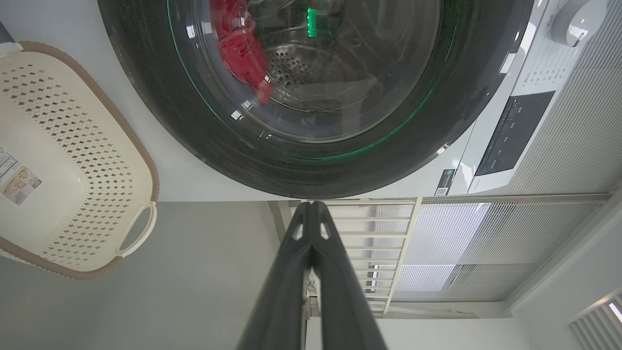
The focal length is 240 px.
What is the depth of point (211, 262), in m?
0.93
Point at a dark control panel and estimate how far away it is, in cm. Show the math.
Pixel: (513, 133)
Endpoints: (491, 173), (532, 94)
Span in pixels = √((532 − 491)² + (173 − 94)²) = 89 px
Real span ≈ 15.1 cm
Depth = focal length × real span / span in pixels = 240 × 15.1 / 89 = 40.7 cm
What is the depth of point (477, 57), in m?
0.27
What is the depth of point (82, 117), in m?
0.37
